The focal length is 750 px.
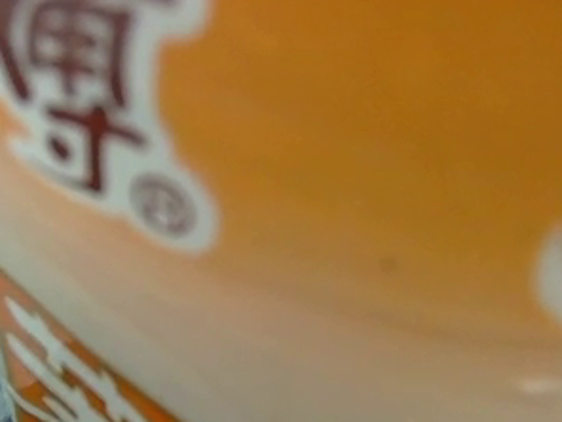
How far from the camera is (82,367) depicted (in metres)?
0.058

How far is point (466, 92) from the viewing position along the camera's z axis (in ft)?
0.147

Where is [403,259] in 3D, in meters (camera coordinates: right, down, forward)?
(0.008, 0.003, 0.047)

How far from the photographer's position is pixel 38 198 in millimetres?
51

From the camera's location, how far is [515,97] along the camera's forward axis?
4.5 centimetres

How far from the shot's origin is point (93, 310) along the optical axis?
54 mm

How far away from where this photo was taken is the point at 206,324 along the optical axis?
0.051 m

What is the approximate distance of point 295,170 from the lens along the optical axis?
0.046 m

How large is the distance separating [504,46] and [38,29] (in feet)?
0.090

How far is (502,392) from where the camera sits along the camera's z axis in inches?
2.02

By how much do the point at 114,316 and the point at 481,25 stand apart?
0.031m

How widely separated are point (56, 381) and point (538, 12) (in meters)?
0.045

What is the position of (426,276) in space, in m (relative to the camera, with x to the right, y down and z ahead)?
(0.009, 0.004, 0.048)

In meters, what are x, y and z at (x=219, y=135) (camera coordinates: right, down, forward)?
(-0.004, -0.004, 0.046)

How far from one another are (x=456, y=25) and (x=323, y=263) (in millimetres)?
16

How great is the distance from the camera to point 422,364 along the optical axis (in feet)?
0.164

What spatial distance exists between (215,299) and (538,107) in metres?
0.023
